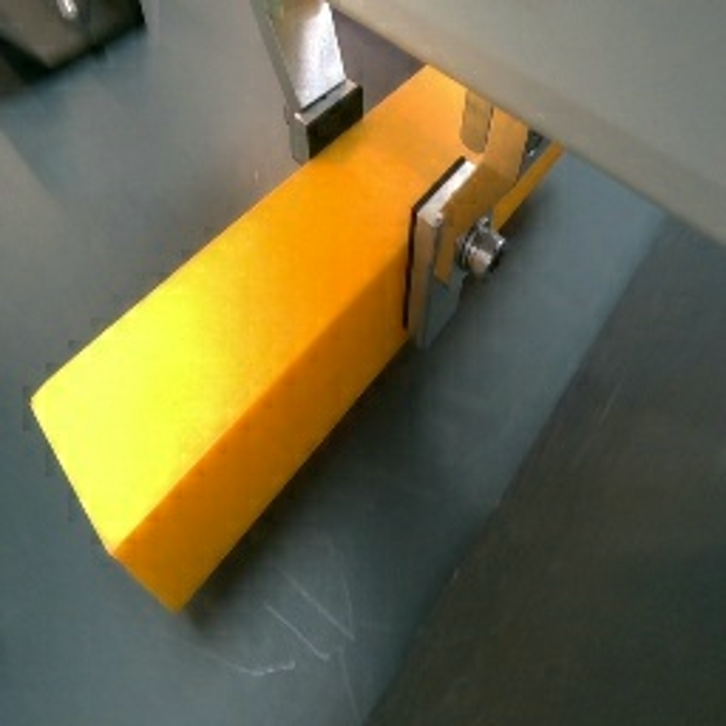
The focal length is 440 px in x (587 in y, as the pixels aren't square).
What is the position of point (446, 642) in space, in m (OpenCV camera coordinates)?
(0.023, 0.052, 0.109)

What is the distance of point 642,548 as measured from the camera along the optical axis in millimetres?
94

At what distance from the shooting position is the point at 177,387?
0.097 meters

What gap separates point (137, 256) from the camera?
0.597 feet

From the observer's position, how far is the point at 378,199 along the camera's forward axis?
121 mm

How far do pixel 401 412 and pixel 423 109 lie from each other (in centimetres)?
7.5

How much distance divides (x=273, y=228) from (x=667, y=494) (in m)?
0.106

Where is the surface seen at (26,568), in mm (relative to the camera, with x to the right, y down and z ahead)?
(-97, 46, 129)

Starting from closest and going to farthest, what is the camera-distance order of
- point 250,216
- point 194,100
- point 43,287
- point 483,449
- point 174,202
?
1. point 250,216
2. point 483,449
3. point 43,287
4. point 174,202
5. point 194,100

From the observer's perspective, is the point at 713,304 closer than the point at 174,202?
Yes

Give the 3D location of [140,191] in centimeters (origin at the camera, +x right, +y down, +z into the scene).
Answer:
(-9.7, -5.8, 19.9)

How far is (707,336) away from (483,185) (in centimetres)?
7.5

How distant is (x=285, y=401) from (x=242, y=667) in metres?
0.060

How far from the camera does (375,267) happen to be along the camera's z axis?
11.0 centimetres

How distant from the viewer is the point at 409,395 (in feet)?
0.510

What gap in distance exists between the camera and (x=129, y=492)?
0.283 feet

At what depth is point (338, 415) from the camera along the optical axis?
127 millimetres

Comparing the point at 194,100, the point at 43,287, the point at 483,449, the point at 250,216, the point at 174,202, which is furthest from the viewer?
the point at 194,100

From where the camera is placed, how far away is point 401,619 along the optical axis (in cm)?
12.5

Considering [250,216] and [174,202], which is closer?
[250,216]

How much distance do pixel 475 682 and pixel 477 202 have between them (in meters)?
0.083

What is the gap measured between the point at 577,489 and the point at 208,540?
3.70 inches
